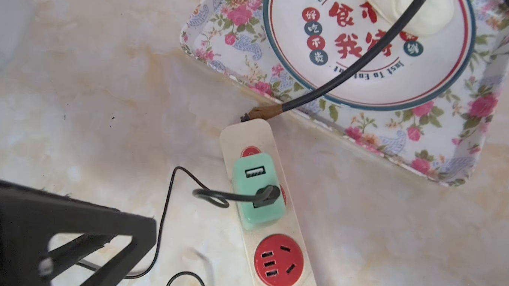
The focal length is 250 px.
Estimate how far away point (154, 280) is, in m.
0.221
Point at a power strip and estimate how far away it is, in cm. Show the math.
Pixel: (274, 243)
Edge pixels: (250, 270), (308, 256)
Size in the image = √((308 - 250)² + (270 - 256)²) = 60 px
Actual size ≈ 4.5 cm
Distance from the camera = focal length · actual size / size in the image = 250 · 4.5 / 60 = 18.8 cm
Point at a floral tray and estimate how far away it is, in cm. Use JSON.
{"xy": [429, 138], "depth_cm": 24.1}
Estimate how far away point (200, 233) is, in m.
0.229
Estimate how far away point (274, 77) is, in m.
0.262
